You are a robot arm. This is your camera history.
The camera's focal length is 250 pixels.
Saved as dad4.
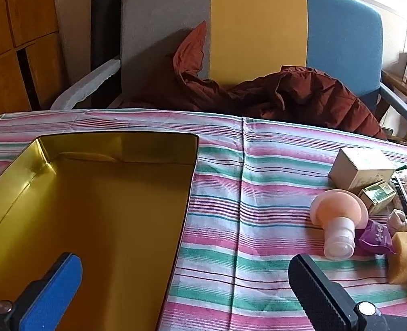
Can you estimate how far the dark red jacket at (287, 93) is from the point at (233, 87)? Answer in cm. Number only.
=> 31.6
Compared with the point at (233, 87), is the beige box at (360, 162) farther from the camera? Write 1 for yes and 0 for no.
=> 0
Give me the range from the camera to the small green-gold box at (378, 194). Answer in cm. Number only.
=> 28.0
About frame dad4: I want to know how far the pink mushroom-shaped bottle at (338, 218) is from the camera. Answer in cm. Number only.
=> 23.9
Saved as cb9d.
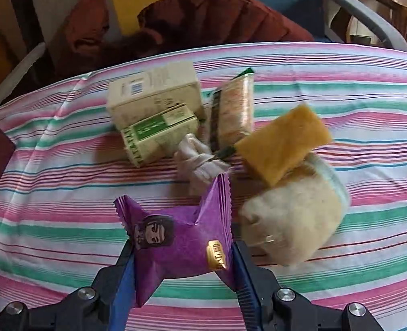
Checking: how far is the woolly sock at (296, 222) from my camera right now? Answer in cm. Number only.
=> 13.6
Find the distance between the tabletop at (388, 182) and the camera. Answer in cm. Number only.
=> 18.4
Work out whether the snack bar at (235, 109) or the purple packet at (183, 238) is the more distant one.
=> snack bar
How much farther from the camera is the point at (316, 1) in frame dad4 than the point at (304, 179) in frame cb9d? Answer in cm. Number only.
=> 60.2
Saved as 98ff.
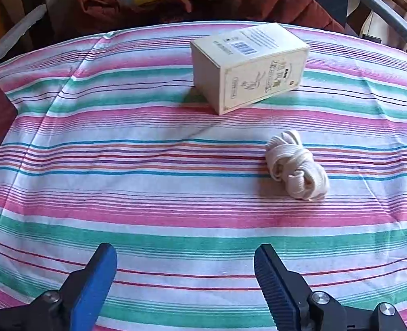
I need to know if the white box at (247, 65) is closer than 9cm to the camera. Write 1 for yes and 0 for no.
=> 0
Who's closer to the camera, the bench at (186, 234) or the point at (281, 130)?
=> bench at (186, 234)
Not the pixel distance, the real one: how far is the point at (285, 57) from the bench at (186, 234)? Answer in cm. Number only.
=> 16.2
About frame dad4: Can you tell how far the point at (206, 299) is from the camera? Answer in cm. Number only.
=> 20.2
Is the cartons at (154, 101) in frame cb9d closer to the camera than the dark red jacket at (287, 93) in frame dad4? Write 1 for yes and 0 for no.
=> 1
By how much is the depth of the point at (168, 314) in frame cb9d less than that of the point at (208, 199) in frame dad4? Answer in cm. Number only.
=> 15.3
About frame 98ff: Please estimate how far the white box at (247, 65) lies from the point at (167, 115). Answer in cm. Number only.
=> 8.1
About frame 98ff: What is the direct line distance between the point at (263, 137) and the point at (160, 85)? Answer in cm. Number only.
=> 11.6
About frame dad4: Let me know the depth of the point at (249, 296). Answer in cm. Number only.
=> 20.7
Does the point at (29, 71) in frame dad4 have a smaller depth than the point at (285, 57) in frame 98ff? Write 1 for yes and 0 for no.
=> 0
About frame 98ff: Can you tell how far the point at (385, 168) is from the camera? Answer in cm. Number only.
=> 17.6
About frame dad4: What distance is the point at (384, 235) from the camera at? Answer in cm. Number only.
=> 22.2
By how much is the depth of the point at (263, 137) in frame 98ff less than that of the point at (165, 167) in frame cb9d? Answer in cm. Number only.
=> 3.8
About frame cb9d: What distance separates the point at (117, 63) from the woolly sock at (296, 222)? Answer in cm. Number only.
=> 63.1
